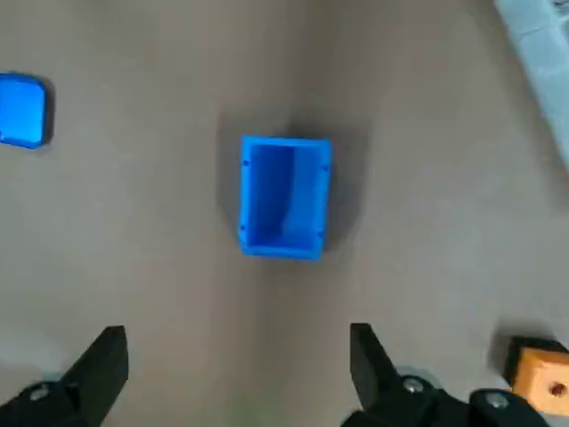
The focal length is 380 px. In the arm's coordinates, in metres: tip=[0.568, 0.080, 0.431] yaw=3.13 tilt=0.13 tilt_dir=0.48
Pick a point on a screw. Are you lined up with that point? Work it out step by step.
Screw: at (495, 400)
Where the gripper would land: (290, 180)
Offset right in the image: about 0.070 m
Offset up in the image: about 0.018 m (as if seen from straight overhead; perspective puts the point's pixel below the landing spot)
Image right, in the arm's axes = (cos(yaw), sin(yaw)) = (cos(3.13), sin(3.13)) = (-1.000, 0.012)
Image up, in the arm's axes = (-sin(yaw), cos(yaw)) = (-0.012, -1.000)
Move = offset right * image right + offset up * image up = 0.070 * (-1.000, 0.012) + 0.018 * (-0.012, -1.000) = (-0.070, -0.017) m
Goal = tip + move = (0.568, 0.080) + (-0.070, -0.017) = (0.498, 0.063) m
Distance to move = sqrt((-0.070)^2 + (-0.017)^2) = 0.072 m
Lined up (within 0.02 m)? 0.072 >= 0.02, so no
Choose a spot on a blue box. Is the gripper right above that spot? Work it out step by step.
Blue box: at (286, 171)
Where the gripper would land: (290, 180)
Offset right in the image: about -0.006 m
Offset up in the image: about 0.014 m
Image right, in the arm's axes = (cos(yaw), sin(yaw)) = (cos(3.13), sin(3.13)) = (-1.000, 0.012)
Image up, in the arm's axes = (-sin(yaw), cos(yaw)) = (-0.012, -1.000)
Move = offset right * image right + offset up * image up = -0.006 * (-1.000, 0.012) + 0.014 * (-0.012, -1.000) = (0.006, -0.014) m
Goal = tip + move = (0.568, 0.080) + (0.006, -0.014) = (0.574, 0.066) m
Distance to move = sqrt(0.006^2 + (-0.014)^2) = 0.015 m
Lined up (within 0.02 m)? 0.015 < 0.02, so yes
